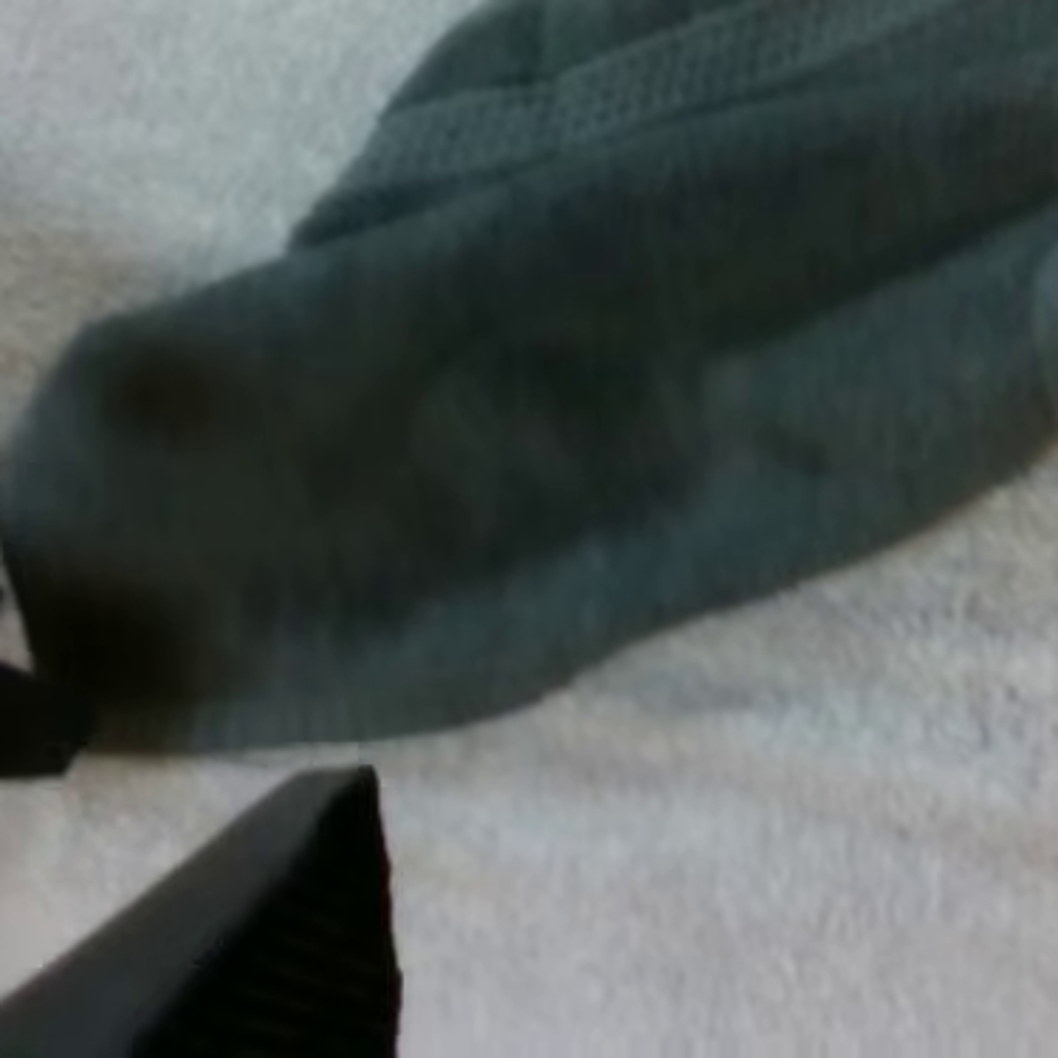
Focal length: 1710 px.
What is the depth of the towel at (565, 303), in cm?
46.0
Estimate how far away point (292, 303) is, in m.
0.45
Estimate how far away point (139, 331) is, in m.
0.47
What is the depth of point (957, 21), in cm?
43.2
